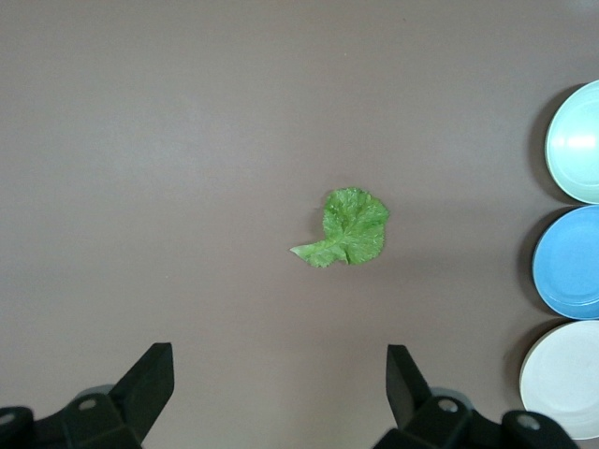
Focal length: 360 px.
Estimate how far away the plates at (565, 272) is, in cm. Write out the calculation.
Real size ~ 17.6 cm
Edge pixels: (565, 214), (565, 315)
Size in the image = 315 - 214 = 101 px
Distance = focal length * real size / size in the image = 360 * 17.6 / 101 = 62.7 cm
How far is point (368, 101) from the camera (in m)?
0.58
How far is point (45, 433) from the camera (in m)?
0.10
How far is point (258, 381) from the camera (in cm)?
65.0
